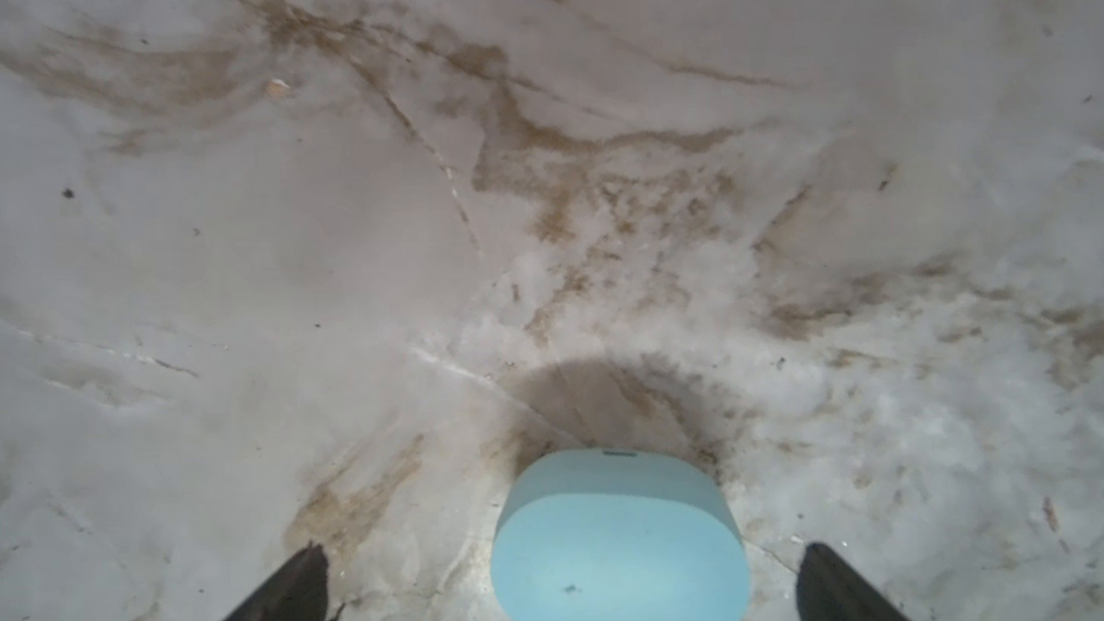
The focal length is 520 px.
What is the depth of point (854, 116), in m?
0.115
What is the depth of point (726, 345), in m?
0.129
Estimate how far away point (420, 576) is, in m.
0.151
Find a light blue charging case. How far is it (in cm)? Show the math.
Position in the image: (617, 545)
Edges: (493, 546), (746, 561)
Apparent span = √((746 - 493)² + (561 - 546)²) = 253 px
Physical span ≈ 5.8 cm
Distance from the camera = focal length · physical span / apparent span = 520 · 5.8 / 253 = 11.9 cm
